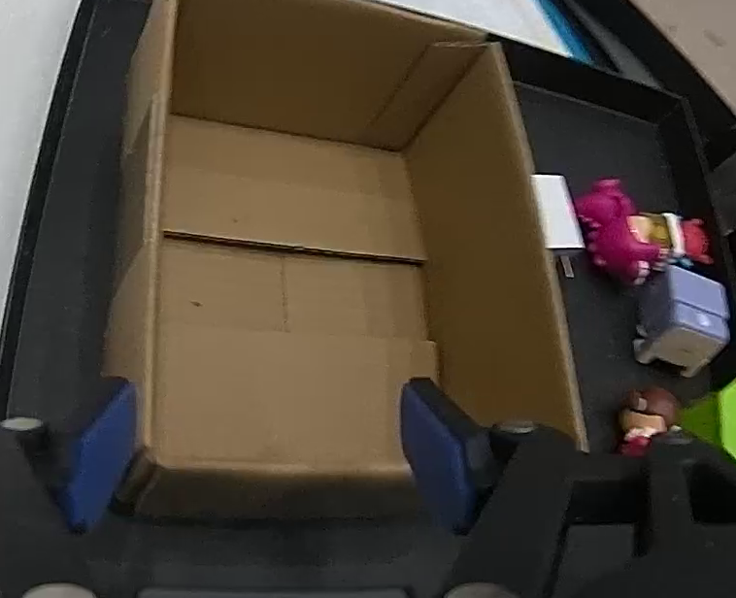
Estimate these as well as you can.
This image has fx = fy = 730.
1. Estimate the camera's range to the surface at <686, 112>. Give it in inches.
19.0 inches
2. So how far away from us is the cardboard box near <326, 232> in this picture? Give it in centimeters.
34.6 centimeters
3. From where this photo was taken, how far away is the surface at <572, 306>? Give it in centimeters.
40.8 centimeters
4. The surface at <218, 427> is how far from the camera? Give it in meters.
0.283 meters
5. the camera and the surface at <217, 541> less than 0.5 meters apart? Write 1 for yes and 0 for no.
1
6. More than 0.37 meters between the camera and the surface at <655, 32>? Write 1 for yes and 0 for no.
1
